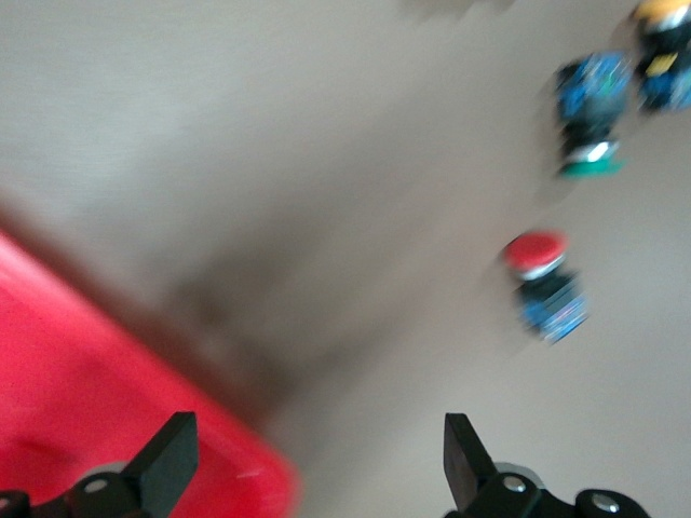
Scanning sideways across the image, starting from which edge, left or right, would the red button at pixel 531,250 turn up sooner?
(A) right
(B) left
A
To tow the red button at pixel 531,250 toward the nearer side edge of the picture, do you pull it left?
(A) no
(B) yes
A
